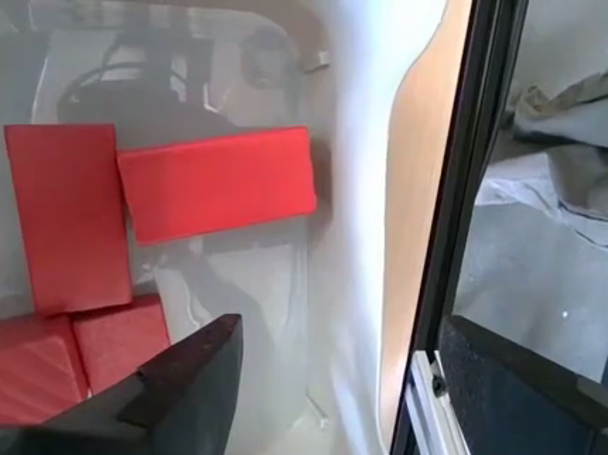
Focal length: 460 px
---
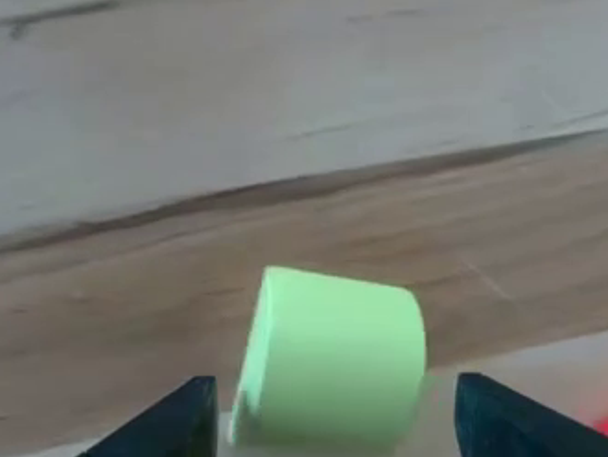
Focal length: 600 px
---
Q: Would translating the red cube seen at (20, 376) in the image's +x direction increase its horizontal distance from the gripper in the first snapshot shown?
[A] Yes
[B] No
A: B
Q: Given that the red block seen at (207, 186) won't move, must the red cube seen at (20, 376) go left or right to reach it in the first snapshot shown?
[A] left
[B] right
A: B
